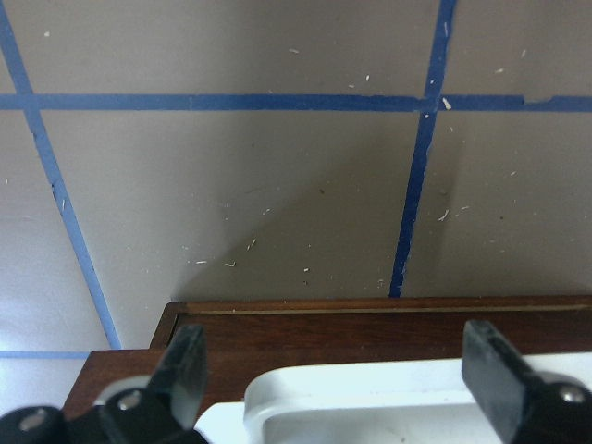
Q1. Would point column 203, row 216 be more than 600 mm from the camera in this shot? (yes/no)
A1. No.

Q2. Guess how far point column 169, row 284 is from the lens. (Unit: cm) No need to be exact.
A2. 34 cm.

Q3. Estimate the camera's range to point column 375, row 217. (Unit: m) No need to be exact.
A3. 0.30 m.

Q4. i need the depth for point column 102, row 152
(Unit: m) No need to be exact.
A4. 0.27 m.

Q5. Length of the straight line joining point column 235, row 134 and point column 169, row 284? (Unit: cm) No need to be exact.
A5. 14 cm.

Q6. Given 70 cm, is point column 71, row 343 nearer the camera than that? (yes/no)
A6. Yes.

